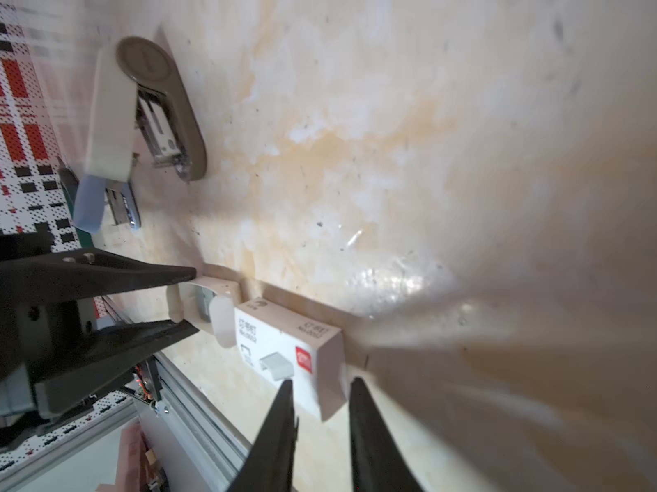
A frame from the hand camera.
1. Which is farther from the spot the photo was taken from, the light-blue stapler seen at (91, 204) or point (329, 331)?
the light-blue stapler seen at (91, 204)
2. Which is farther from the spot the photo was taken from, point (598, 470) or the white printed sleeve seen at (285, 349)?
the white printed sleeve seen at (285, 349)
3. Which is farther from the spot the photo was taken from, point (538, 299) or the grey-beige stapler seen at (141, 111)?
the grey-beige stapler seen at (141, 111)
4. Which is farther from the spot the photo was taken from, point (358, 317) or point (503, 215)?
point (358, 317)
